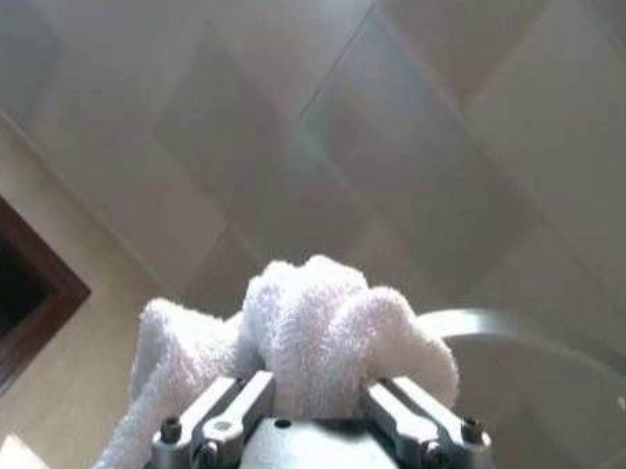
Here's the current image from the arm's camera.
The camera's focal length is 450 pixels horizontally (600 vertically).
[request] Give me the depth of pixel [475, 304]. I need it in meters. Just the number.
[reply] 1.265
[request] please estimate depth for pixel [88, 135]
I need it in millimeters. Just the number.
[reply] 1252
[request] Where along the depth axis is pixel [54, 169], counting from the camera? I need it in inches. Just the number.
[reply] 51.0
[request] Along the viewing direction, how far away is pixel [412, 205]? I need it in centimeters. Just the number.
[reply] 120.6
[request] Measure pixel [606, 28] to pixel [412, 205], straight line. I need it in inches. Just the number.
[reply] 20.4
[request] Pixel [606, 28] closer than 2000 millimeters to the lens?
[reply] Yes.
